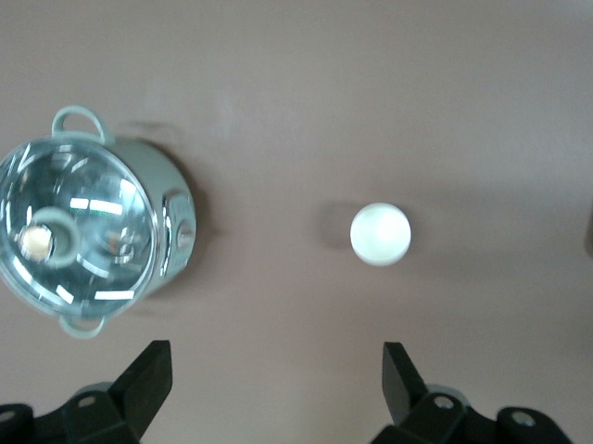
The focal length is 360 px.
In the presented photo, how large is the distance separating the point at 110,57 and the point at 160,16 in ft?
0.330

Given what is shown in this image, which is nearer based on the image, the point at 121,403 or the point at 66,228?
the point at 121,403

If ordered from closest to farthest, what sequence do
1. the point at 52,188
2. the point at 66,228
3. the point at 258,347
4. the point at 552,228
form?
the point at 66,228, the point at 52,188, the point at 552,228, the point at 258,347

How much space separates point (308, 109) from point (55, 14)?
41.0 cm

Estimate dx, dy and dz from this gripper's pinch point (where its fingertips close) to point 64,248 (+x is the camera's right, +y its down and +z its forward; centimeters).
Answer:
(-26.8, -3.6, 25.7)

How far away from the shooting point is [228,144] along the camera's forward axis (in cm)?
54.8

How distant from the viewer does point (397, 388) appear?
127mm

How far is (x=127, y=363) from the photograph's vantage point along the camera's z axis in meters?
0.643

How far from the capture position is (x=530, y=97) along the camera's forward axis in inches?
19.28

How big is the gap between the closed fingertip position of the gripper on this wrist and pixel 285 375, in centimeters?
48.7

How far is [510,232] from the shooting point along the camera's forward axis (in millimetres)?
527

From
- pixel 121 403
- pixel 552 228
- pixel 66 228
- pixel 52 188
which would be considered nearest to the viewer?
pixel 121 403

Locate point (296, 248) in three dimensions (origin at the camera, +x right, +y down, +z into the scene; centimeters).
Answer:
(-0.5, 3.5, 56.7)

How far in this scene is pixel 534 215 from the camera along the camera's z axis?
0.518m

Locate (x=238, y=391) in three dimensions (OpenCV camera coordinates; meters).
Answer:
(-0.107, 0.292, 0.628)

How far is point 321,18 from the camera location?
1.640 feet

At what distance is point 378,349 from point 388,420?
13.4 cm

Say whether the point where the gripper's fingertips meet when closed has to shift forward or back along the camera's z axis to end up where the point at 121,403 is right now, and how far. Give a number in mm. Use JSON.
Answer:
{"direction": "back", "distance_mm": 52}

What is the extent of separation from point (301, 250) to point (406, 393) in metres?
0.452

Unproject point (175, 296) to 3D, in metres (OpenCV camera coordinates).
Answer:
(-0.210, 0.119, 0.606)

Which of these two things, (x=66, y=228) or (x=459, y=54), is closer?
(x=66, y=228)

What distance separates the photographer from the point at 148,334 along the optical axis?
0.626 m

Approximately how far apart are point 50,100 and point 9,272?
27.8 cm

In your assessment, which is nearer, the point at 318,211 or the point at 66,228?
the point at 66,228

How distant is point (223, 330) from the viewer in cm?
60.9

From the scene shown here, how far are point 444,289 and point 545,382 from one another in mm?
223

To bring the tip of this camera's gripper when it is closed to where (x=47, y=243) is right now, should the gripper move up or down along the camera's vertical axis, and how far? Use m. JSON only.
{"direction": "up", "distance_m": 0.042}
